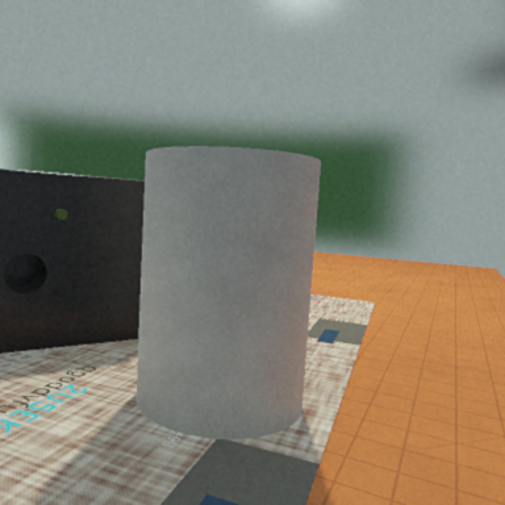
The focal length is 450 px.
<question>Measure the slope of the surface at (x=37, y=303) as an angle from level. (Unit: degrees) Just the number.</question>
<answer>90</answer>
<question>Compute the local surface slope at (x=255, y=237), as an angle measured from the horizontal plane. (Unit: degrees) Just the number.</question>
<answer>90</answer>
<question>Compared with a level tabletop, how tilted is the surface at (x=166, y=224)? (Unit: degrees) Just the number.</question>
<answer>90</answer>
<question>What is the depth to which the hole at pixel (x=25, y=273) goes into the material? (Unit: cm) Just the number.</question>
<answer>2</answer>
